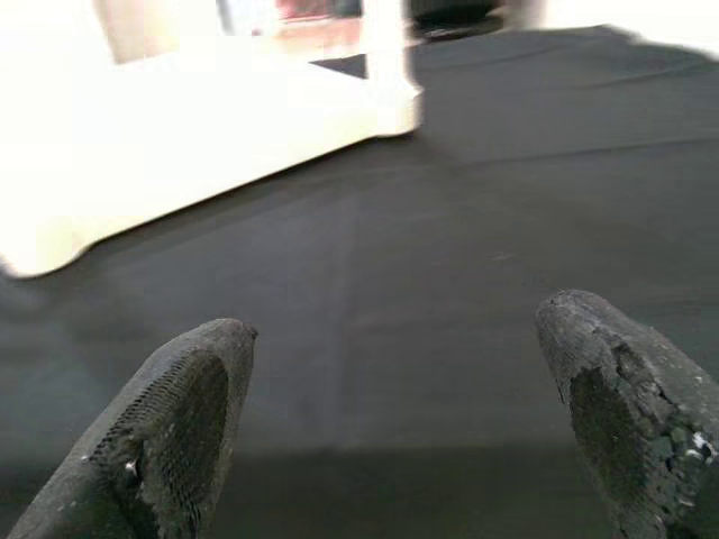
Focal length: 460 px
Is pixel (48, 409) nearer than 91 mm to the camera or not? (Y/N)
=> N.
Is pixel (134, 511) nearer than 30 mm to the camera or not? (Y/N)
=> N.
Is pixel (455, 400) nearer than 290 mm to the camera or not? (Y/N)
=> Y.
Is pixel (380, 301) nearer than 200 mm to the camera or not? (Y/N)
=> N.
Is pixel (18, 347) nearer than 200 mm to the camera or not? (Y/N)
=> N.
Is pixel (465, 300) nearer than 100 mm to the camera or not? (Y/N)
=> N.
